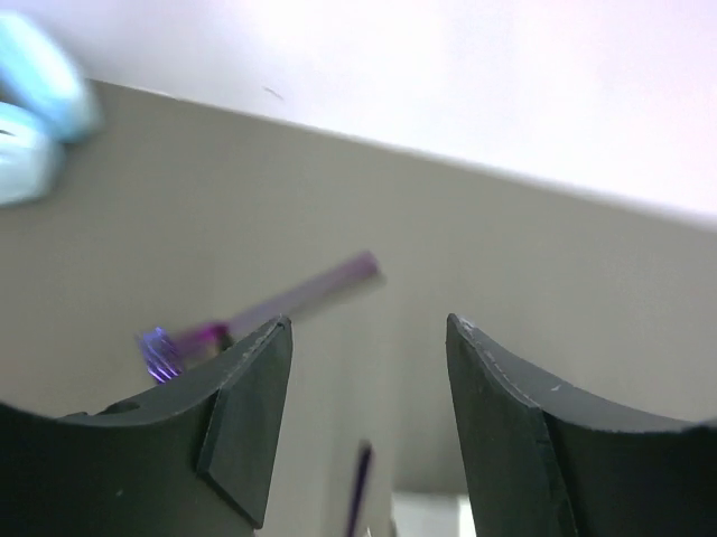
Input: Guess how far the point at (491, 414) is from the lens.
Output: 9.1 cm
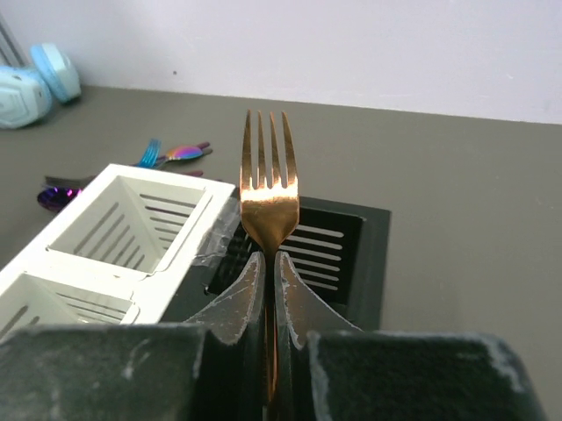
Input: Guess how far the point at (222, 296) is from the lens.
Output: 9.5 cm
